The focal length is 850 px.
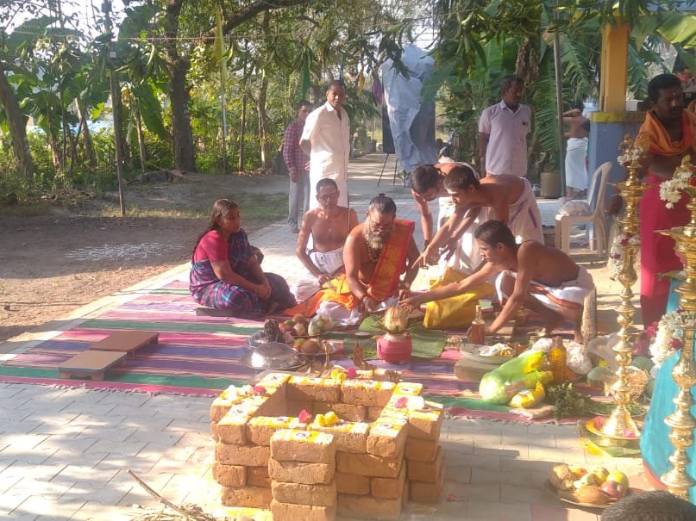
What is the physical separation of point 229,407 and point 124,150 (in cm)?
1585

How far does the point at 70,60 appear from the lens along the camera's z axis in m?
14.2

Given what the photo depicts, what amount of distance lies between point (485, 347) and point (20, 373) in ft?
9.40

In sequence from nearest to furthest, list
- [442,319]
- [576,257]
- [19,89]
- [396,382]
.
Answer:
1. [396,382]
2. [442,319]
3. [576,257]
4. [19,89]

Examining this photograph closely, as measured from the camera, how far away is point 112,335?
5.57m

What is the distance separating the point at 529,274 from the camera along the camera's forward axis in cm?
554

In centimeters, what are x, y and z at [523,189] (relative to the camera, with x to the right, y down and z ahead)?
(143, -58, 705)

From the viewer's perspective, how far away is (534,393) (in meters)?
4.53

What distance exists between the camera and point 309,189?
34.6 feet

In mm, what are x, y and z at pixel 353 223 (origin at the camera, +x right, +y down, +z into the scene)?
(41, -313, 7182)

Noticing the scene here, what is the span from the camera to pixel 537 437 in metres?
4.15

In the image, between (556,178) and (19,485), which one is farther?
(556,178)

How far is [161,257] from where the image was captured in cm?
965

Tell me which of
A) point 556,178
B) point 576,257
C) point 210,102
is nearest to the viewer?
point 576,257

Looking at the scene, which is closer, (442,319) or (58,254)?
(442,319)

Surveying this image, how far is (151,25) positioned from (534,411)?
11.8m

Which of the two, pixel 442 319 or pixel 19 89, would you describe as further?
pixel 19 89

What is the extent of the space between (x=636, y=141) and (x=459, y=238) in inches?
96.2

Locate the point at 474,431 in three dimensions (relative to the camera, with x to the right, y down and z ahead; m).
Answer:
(0.62, 0.84, 4.26)

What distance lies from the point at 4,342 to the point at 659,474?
4.47 metres

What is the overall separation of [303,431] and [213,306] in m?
3.46

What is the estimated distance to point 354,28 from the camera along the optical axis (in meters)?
10.6

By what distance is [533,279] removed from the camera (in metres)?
5.96
